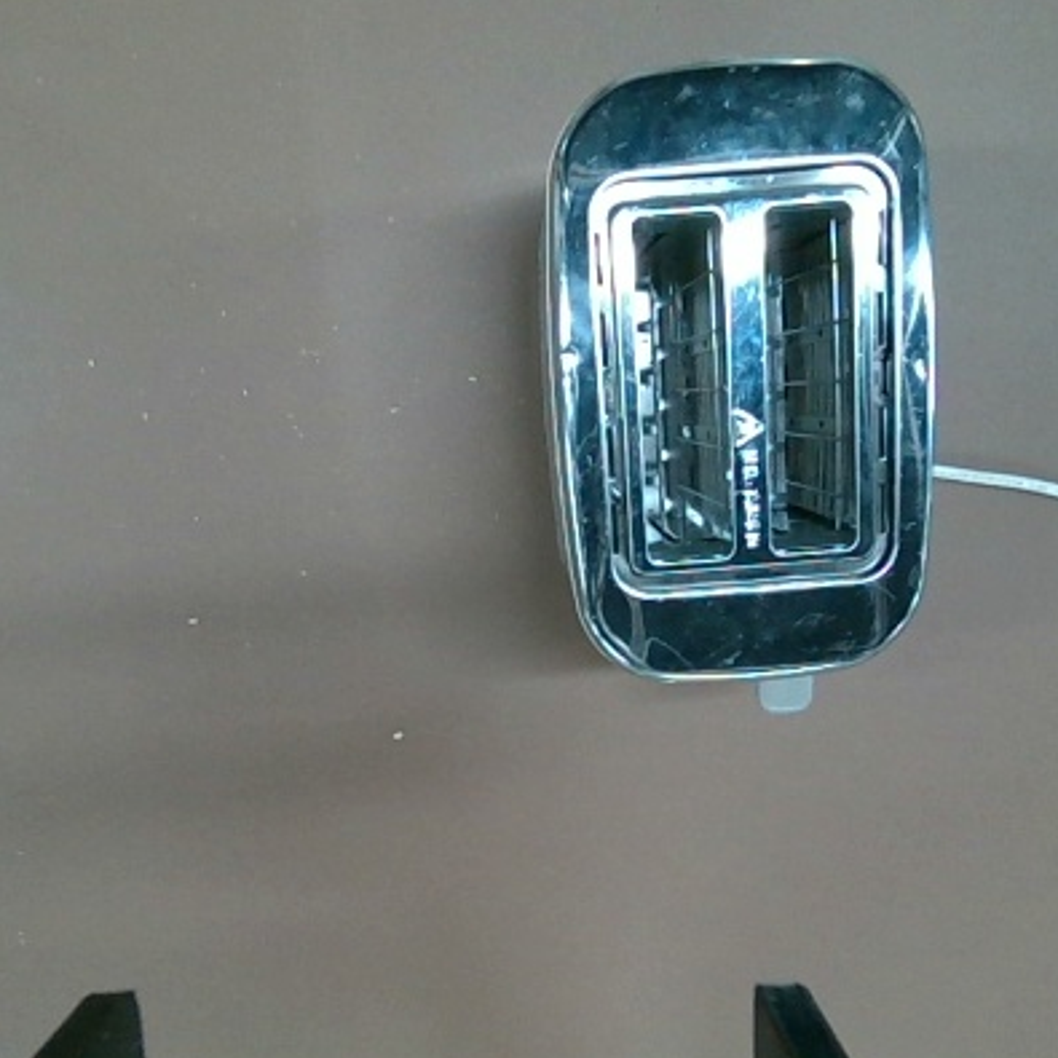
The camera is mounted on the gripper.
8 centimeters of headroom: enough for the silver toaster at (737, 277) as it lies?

No.

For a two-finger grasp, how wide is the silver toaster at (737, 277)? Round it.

15 centimeters.

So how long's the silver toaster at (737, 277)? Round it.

24 centimeters.

